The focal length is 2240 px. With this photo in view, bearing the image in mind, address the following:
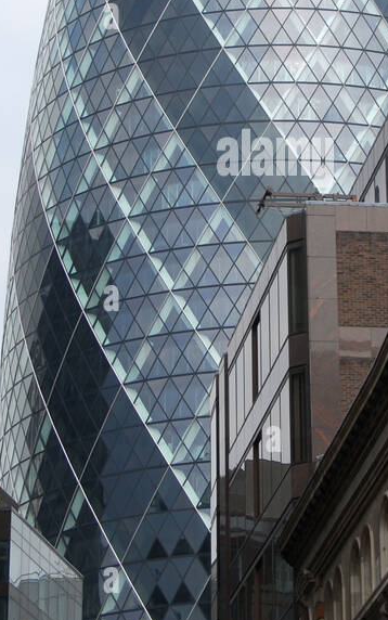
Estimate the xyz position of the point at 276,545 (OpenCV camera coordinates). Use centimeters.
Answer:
(225, 638, 6103)

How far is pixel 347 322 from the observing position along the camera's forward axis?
59.3 meters

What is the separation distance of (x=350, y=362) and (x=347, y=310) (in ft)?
5.06

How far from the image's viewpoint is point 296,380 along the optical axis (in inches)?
2358

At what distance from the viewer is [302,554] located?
57.3 meters

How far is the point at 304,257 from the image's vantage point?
60.0m

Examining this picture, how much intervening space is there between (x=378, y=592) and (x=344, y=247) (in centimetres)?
1582

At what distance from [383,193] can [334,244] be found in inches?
336

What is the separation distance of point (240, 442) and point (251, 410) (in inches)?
130

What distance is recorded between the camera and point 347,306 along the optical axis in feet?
195

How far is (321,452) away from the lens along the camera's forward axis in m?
58.0

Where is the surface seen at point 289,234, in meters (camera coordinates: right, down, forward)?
(2.59, -2.03, 60.48)

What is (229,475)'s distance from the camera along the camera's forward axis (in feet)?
243

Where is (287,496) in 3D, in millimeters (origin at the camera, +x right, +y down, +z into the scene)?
(2527, 5027, 60579)

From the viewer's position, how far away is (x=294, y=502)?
58665 millimetres

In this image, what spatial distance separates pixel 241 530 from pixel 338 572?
54.6 ft

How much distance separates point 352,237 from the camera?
198 ft
